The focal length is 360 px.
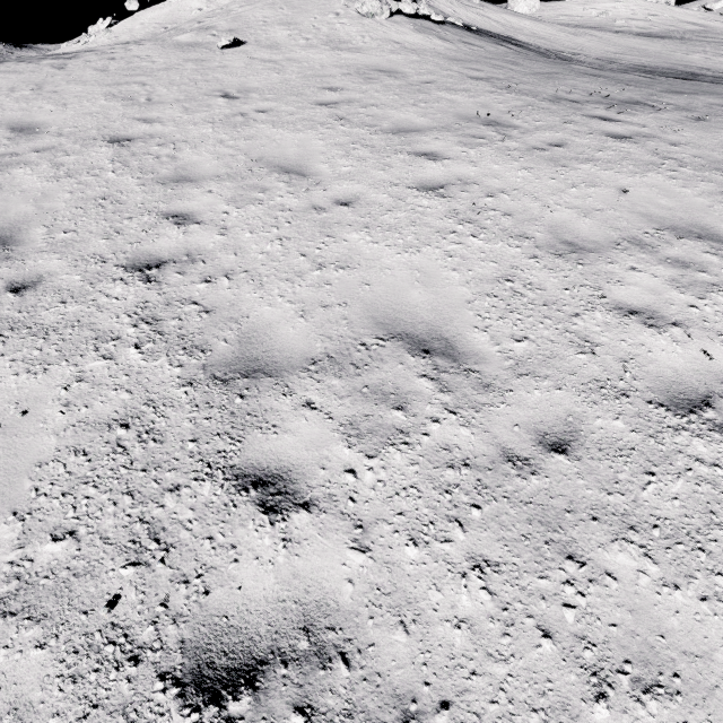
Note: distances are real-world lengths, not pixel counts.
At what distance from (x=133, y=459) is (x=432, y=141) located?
6.72 metres

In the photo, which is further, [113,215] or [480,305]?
[113,215]

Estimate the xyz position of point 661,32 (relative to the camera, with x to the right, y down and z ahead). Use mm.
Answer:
(27846, -30573, 33562)

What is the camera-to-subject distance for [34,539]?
2.50 m

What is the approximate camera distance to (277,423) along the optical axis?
306cm

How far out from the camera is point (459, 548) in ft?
8.10

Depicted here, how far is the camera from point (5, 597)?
90.4 inches

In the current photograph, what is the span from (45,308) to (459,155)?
6276mm

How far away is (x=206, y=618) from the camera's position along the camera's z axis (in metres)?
2.23

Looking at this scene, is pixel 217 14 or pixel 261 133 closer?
pixel 261 133

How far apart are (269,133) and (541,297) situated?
5.89 m

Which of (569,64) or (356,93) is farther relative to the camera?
(569,64)

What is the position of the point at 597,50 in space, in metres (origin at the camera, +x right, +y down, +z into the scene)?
(13.40, -17.70, 20.56)

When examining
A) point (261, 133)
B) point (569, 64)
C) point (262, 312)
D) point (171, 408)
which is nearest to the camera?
point (171, 408)

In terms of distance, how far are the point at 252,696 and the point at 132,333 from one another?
3232 millimetres

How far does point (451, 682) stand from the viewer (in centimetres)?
204

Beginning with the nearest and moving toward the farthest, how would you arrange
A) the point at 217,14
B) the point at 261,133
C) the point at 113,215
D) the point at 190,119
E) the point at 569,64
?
the point at 113,215 → the point at 261,133 → the point at 190,119 → the point at 569,64 → the point at 217,14

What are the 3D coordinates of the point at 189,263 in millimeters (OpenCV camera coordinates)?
(-2102, -1192, 4410)

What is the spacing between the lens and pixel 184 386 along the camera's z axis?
329 cm

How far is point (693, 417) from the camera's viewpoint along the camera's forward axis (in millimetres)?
3123

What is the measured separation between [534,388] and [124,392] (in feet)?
12.2

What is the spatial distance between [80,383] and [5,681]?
2.12m

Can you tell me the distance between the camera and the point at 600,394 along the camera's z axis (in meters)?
3.26
